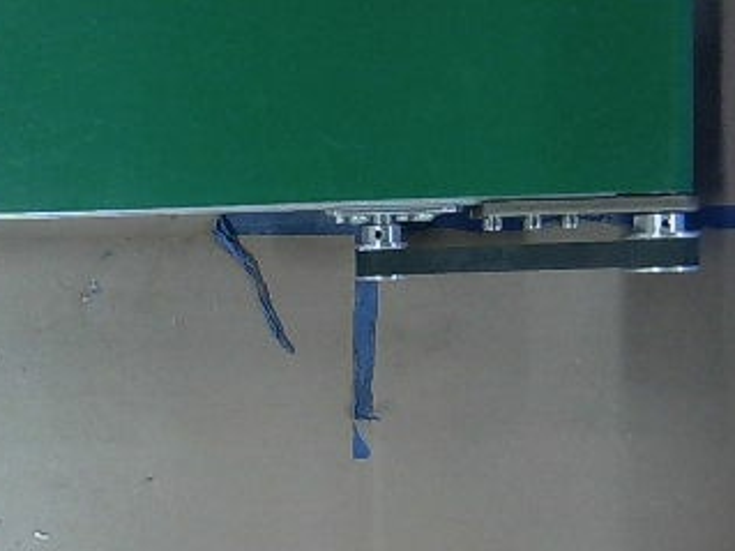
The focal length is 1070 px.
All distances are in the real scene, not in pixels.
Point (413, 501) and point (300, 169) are 16.2 cm apart.
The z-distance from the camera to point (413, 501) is 46.3 cm.
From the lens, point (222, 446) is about 45.3 cm away.
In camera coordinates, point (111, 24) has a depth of 38.0 cm.
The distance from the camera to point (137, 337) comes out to 44.9 cm.
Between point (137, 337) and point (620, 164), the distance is 20.5 cm.
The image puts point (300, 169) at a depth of 38.6 cm.
